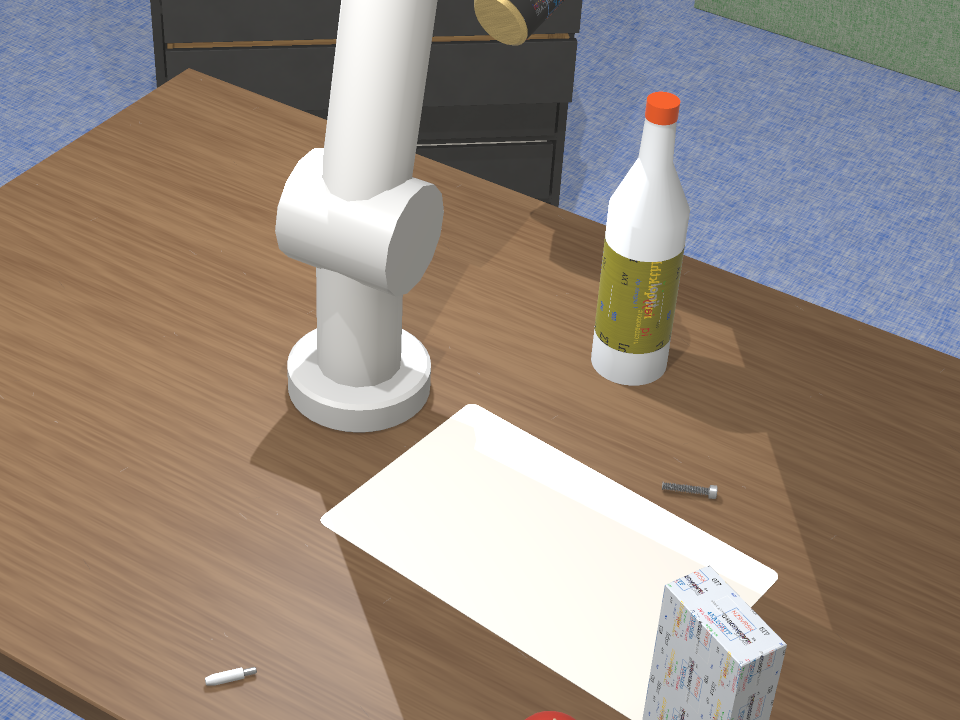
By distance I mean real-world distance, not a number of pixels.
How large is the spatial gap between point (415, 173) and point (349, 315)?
445mm

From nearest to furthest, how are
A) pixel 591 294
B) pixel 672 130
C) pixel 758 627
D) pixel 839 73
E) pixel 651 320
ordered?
pixel 758 627, pixel 672 130, pixel 651 320, pixel 591 294, pixel 839 73

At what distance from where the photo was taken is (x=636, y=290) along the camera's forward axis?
1638 mm

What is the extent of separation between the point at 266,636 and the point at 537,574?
241 mm

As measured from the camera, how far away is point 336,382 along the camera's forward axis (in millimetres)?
1637

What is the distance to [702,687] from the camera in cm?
125.2

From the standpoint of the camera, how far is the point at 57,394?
1658 millimetres

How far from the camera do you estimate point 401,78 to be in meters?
1.464

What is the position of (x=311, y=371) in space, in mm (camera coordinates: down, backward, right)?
(11, -1648, -160)

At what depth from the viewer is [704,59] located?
4.126 metres

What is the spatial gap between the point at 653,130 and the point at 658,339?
0.740 feet

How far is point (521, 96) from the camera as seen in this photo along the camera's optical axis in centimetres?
305.2

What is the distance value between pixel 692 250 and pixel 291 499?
2.066 meters

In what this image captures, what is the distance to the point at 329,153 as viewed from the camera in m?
1.512

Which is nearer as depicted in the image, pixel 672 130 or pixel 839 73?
pixel 672 130

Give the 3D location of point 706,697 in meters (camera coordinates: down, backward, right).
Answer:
(0.244, -1.251, 0.163)

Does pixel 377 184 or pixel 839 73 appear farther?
pixel 839 73
